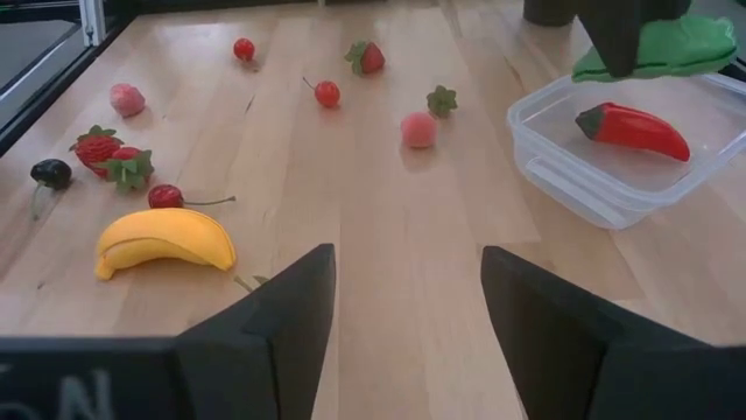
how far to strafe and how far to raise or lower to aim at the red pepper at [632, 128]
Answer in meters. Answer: 0.200 right, 0.011 up
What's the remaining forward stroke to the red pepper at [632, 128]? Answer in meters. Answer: 0.210
